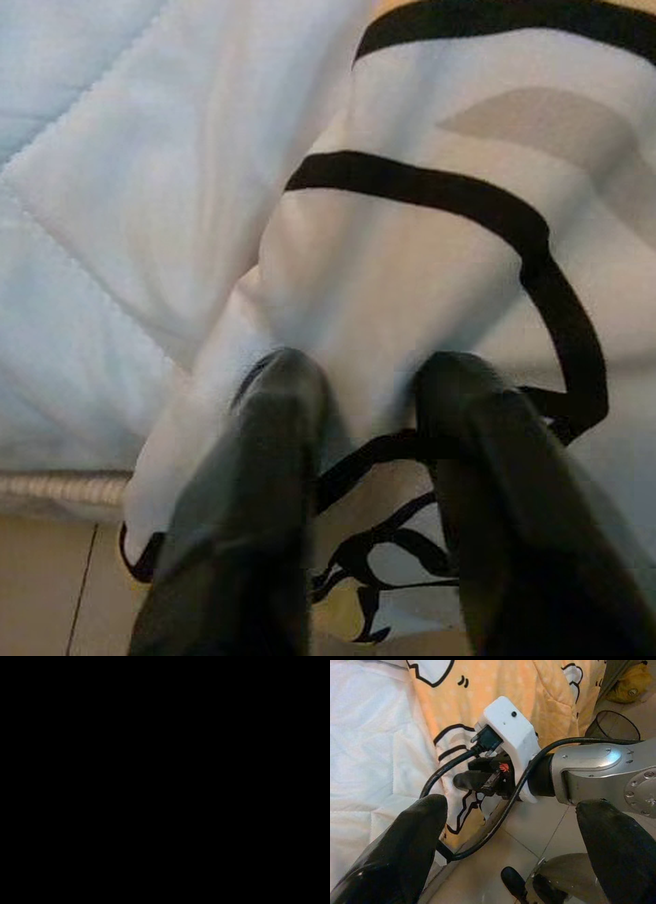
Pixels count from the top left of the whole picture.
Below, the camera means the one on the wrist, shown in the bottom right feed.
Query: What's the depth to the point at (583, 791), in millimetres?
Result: That's 186 millimetres.
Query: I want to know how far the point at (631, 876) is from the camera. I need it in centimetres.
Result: Maybe 6.4 centimetres.
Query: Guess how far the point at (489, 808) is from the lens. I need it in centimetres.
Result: Depth: 34.0 centimetres.
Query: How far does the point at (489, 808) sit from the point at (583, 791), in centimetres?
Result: ~18.1 centimetres
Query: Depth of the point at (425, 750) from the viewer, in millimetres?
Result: I'd say 267 millimetres.
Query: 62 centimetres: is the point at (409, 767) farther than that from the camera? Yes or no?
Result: no
